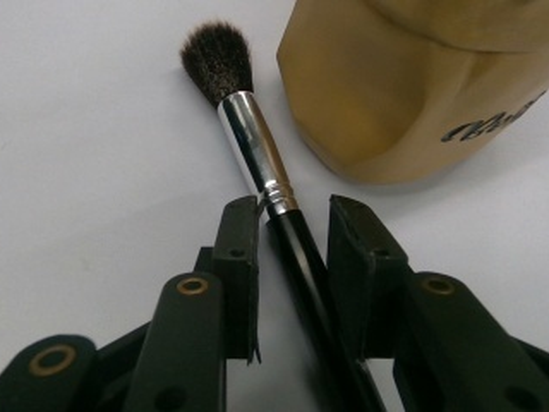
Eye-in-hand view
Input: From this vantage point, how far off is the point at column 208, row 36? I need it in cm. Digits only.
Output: 12.6
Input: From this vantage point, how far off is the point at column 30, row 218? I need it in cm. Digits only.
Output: 11.6
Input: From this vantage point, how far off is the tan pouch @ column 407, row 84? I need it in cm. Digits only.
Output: 8.6
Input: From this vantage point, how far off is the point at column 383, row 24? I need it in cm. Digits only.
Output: 7.9
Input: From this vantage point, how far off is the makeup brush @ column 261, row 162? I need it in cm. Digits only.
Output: 11.7
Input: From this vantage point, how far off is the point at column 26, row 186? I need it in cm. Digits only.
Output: 12.1
